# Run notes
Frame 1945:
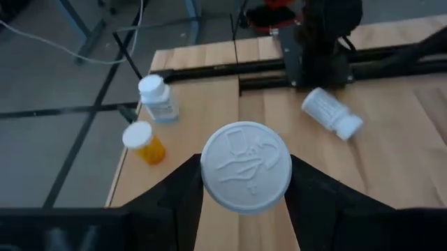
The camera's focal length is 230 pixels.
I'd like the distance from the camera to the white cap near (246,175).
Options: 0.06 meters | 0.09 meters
0.09 meters
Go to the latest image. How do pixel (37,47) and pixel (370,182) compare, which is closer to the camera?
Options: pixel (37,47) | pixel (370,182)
pixel (370,182)
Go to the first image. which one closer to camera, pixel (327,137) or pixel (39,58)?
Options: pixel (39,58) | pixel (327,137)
pixel (327,137)
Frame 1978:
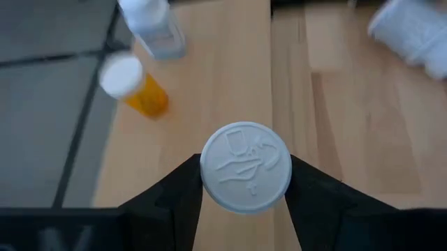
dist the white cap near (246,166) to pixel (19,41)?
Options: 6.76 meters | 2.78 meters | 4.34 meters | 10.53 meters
2.78 meters
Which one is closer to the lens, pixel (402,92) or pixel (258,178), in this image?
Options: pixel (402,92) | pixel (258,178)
pixel (258,178)
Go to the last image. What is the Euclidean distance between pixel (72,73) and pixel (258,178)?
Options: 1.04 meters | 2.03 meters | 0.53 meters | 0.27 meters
2.03 meters
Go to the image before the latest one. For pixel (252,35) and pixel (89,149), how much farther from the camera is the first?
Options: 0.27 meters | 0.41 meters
0.41 meters
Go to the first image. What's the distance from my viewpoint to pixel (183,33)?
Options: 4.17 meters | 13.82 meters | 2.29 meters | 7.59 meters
2.29 meters
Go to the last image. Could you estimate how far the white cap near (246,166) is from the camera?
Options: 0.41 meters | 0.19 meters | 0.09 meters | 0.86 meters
0.09 meters
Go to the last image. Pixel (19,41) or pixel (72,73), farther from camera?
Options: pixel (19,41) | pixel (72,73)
pixel (19,41)
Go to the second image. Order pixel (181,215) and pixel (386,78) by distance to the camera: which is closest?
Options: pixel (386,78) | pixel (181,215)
pixel (181,215)
